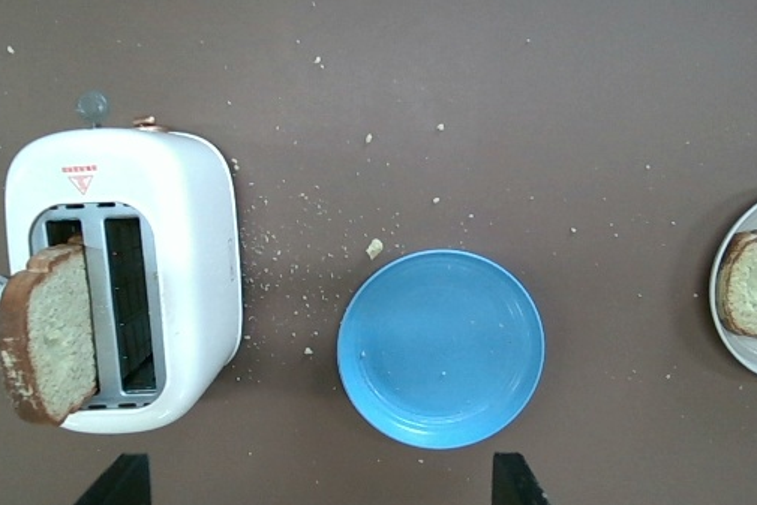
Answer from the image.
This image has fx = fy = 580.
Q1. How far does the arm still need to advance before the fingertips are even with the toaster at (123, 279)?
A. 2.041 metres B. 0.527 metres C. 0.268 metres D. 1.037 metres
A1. C. 0.268 metres

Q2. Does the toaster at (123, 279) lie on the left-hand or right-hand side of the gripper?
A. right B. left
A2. B. left

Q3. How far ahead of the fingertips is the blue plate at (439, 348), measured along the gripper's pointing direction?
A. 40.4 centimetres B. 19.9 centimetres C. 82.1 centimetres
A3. A. 40.4 centimetres

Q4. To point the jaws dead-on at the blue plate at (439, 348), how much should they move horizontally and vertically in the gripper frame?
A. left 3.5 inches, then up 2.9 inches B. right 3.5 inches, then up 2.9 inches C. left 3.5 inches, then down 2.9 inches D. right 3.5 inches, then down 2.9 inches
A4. D. right 3.5 inches, then down 2.9 inches

